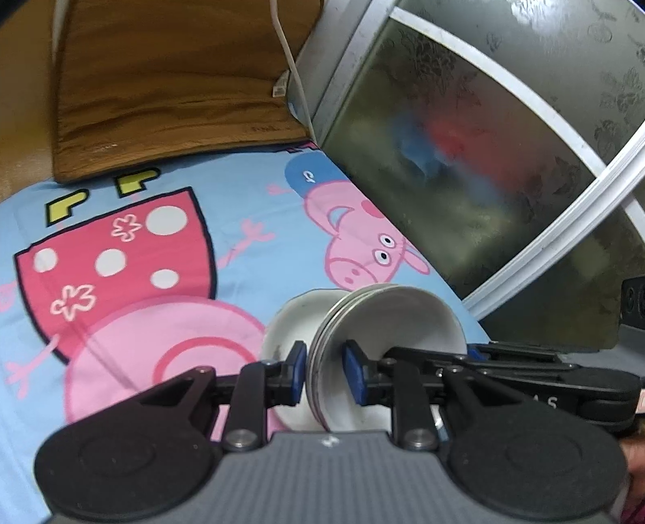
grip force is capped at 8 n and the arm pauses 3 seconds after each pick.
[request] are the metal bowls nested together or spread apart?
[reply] nested together
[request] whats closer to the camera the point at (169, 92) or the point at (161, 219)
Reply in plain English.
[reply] Looking at the point at (169, 92) and the point at (161, 219), what sits nearer the lens is the point at (161, 219).
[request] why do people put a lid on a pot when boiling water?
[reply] it traps the heat so the water boils faster.
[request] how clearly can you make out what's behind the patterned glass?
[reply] not clearly, it's just blurry colors
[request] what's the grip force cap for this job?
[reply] 8 n
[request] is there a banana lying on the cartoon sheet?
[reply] no, there's no banana on it.
